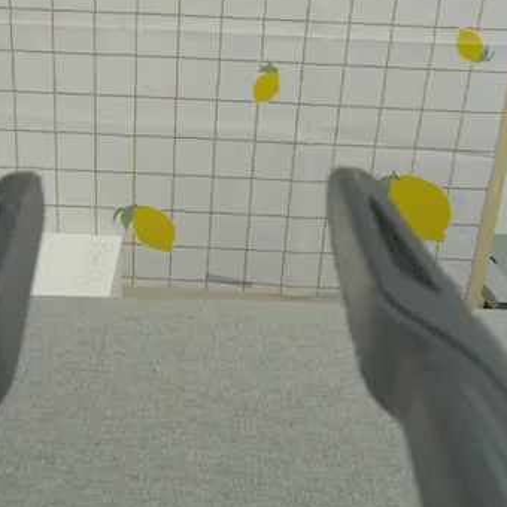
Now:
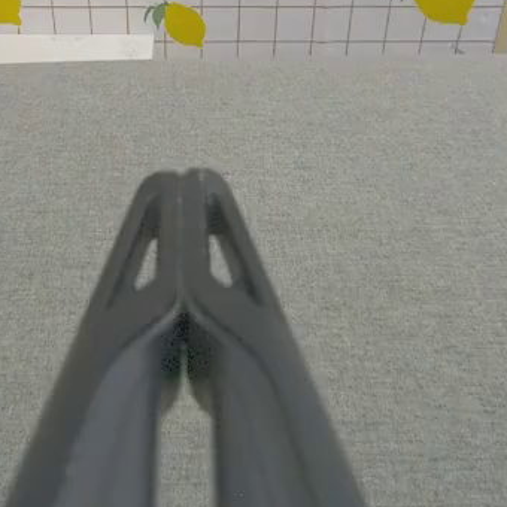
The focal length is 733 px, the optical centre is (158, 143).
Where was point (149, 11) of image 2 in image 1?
[119, 212]
